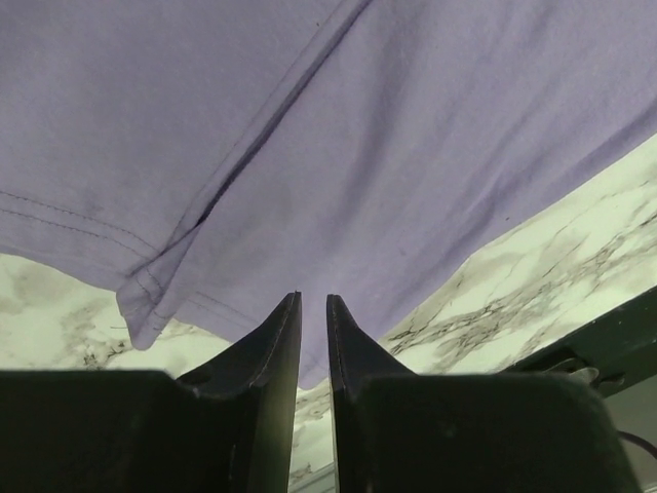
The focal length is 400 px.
The cloth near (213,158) is positioned to the gripper's left.
The along-axis distance from the fingertips to the cloth works out to 39 mm.
